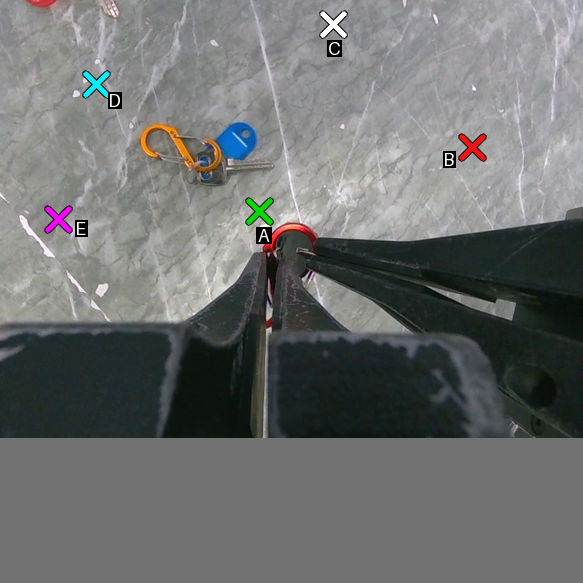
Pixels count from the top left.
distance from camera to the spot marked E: 21.5 centimeters
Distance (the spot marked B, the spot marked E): 32.3 centimeters
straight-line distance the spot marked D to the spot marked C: 17.3 centimeters
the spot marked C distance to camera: 26.8 centimeters
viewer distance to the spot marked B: 31.2 centimeters
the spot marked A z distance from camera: 25.4 centimeters
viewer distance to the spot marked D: 21.9 centimeters
